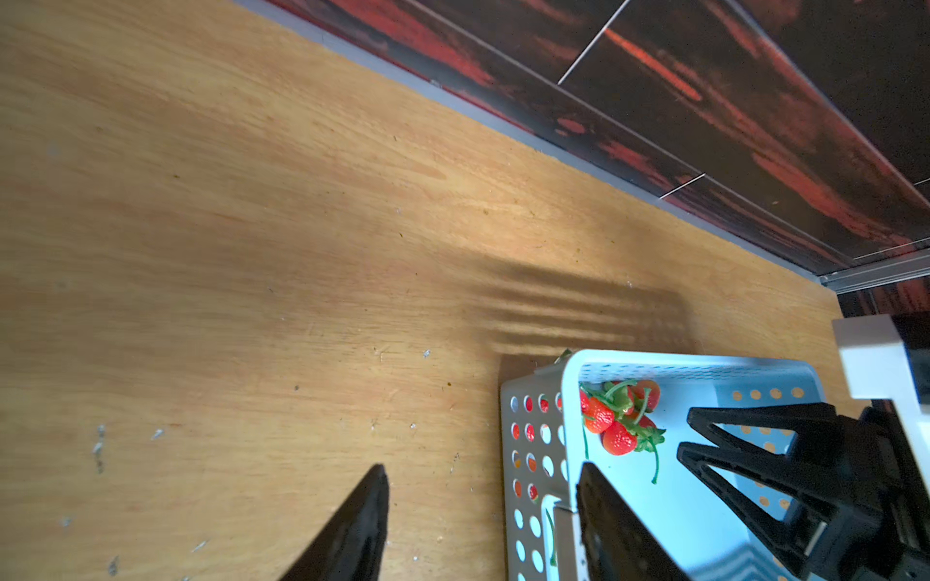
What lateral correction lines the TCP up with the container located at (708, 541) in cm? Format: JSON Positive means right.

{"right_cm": 21.3}

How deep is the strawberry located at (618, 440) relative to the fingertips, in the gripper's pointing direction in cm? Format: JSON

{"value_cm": 10.7}

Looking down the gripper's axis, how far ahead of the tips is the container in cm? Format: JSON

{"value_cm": 10.2}

